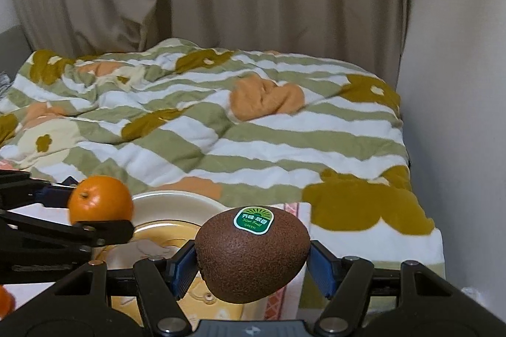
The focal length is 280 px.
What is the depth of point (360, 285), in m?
0.075
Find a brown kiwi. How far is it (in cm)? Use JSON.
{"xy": [252, 254], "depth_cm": 11.4}
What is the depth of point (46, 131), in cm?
70.7
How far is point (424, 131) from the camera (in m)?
0.787
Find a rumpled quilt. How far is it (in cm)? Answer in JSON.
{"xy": [211, 130], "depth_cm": 68.6}
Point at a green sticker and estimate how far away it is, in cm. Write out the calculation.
Location: (252, 219)
Edges: (236, 213), (271, 225)
Apparent span = sqrt((271 - 236)^2 + (225 - 213)^2) = 37 px
Actual span: about 1.7 cm
Depth = focal length * actual span / apparent span = 280 * 1.7 / 37 = 12.9 cm
